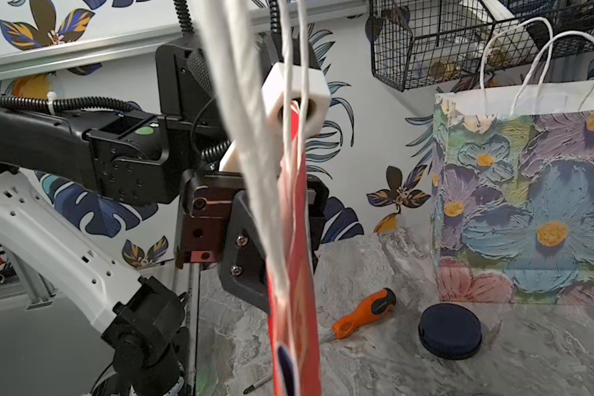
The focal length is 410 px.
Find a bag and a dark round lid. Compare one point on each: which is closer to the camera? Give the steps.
Bag: pixel (537, 154), depth ≈ 50.0 cm
Dark round lid: pixel (448, 327), depth ≈ 55.8 cm
Compare the depths: 50.0 < 55.8
Closer to the camera: bag
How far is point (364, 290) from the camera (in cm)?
67.9
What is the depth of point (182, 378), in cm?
55.3
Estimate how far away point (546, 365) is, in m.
0.514
